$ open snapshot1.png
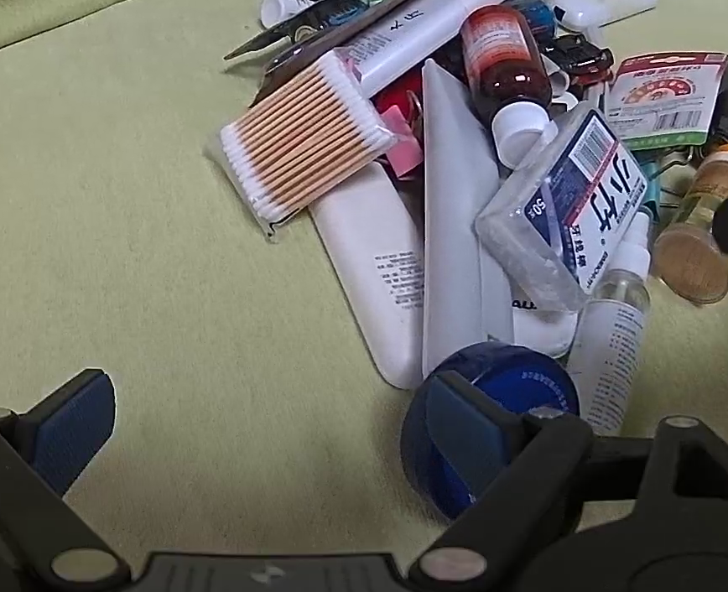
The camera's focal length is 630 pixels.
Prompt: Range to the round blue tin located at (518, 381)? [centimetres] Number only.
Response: 20.6

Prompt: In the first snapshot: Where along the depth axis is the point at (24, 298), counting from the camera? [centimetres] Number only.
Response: 27.6

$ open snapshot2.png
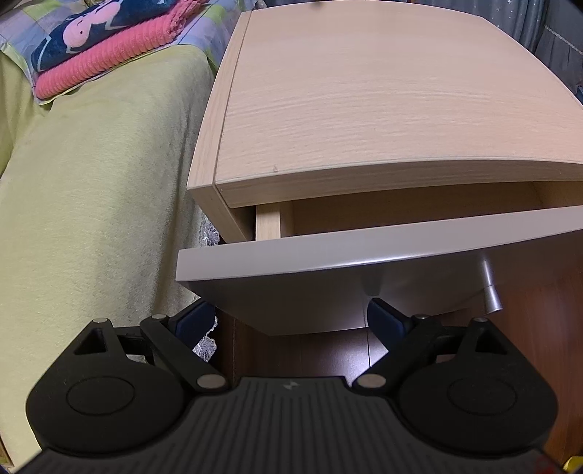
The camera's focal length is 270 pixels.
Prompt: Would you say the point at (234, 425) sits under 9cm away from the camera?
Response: yes

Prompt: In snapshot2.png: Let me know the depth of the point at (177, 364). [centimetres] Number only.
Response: 6.9

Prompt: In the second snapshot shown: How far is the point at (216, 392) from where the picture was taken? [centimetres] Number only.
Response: 5.9

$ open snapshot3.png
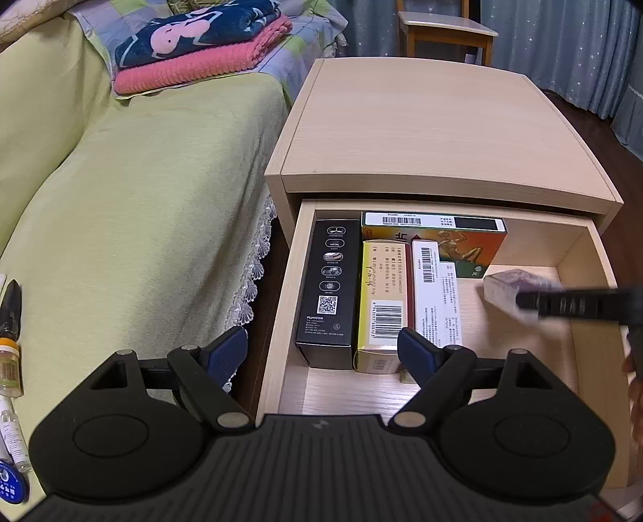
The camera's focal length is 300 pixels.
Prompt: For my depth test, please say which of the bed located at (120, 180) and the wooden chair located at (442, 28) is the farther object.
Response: wooden chair

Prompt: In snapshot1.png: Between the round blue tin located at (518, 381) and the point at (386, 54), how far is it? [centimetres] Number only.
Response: 21.6

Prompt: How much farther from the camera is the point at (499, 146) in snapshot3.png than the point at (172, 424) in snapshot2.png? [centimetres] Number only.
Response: 23.8

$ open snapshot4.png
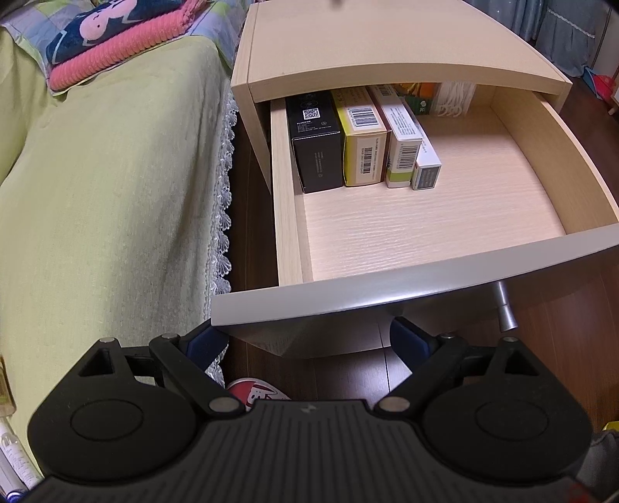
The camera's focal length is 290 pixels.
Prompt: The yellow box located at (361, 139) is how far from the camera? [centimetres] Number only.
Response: 23.7

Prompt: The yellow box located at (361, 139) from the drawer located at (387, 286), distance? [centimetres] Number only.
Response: 16.9

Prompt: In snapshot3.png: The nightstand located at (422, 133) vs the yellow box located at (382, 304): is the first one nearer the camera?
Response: no

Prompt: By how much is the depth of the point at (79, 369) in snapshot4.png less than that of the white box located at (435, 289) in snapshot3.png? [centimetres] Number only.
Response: 17.4

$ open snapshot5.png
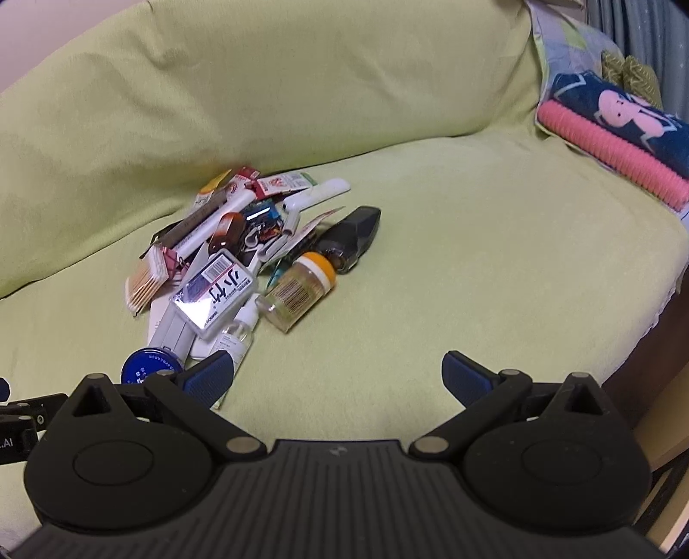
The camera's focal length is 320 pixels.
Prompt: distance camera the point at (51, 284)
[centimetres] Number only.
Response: 49.9

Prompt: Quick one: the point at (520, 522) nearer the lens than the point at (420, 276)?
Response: yes

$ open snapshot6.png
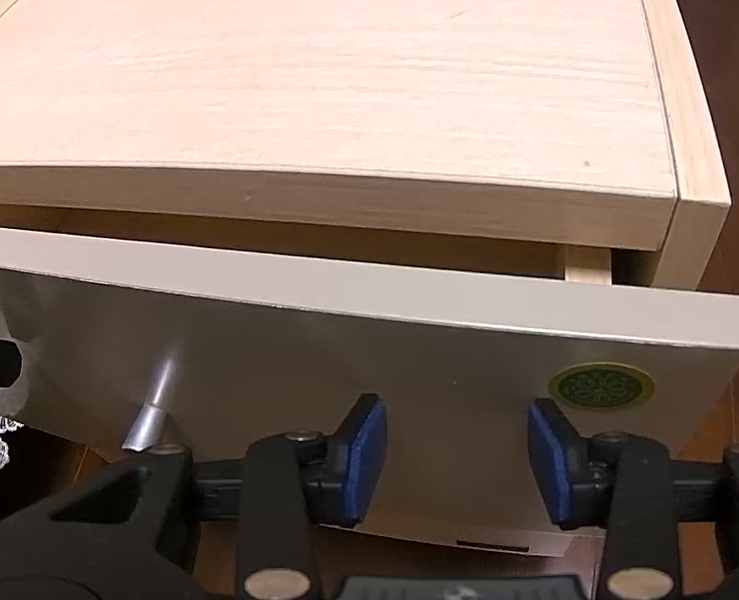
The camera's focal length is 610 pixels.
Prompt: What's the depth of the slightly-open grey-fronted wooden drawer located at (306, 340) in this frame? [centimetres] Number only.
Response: 15.4

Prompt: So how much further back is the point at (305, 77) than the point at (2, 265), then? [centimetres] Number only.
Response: 5.8

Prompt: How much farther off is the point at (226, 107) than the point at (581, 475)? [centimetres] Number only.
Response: 13.0

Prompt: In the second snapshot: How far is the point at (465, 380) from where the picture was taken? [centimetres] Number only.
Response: 5.4

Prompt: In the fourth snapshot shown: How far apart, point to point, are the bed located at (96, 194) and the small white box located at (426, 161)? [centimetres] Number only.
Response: 37.3

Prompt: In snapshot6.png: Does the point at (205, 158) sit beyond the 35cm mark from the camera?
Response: no

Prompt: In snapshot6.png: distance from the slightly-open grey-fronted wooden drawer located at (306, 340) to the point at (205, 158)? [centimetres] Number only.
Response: 8.8

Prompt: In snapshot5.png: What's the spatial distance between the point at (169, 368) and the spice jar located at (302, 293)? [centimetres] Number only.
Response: 14.4

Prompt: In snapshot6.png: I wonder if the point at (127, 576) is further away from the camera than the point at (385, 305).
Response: no

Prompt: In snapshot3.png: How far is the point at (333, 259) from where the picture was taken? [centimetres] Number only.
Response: 25.7

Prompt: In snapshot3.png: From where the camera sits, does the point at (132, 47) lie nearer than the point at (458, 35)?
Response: yes

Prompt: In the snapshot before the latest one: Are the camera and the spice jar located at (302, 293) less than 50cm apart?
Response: yes

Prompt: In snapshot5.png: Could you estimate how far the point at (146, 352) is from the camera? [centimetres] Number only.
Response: 26.3

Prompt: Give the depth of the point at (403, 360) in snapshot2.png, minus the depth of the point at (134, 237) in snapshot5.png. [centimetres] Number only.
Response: -49.1

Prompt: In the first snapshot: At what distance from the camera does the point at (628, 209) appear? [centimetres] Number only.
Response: 26.4

